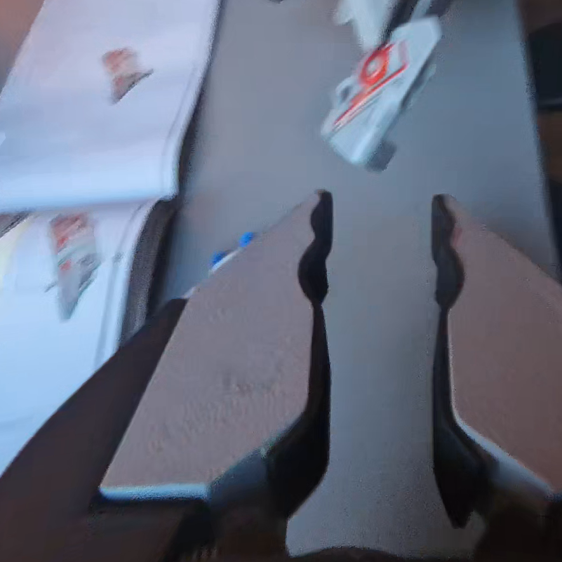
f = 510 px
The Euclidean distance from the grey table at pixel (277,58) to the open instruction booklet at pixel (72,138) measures 4.5 inches.
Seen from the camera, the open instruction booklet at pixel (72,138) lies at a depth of 11.4 inches.
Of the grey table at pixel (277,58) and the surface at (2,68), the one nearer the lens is the grey table at pixel (277,58).
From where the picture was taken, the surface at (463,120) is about 8.9 inches away.
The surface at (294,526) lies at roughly 6.9 inches from the camera.
